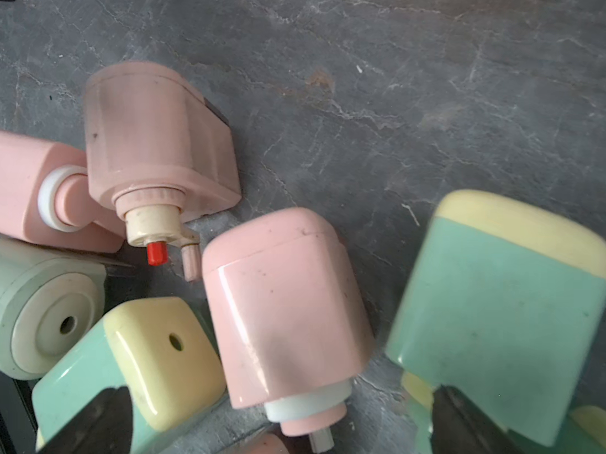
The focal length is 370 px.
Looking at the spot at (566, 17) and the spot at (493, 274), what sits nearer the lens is the spot at (493, 274).
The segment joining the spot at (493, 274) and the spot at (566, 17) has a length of 17 cm.
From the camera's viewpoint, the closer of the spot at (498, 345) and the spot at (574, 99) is the spot at (498, 345).
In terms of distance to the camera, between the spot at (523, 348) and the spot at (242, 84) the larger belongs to the spot at (242, 84).
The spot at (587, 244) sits 12 cm from the camera.
